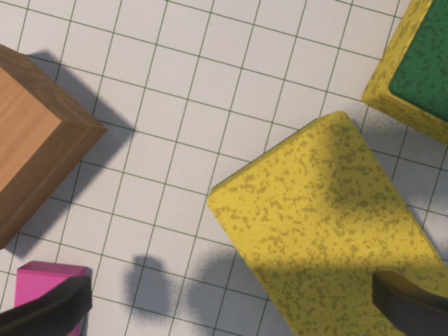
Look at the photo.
| gripper lateral delta to the sponge at pixel 324,230 | Right 0.039m |
| gripper-frame up/down to the sponge at pixel 324,230 | Up 0.021m |
| the sponge at pixel 324,230 forward offset from the fingertips along the gripper's axis | 0.010m |
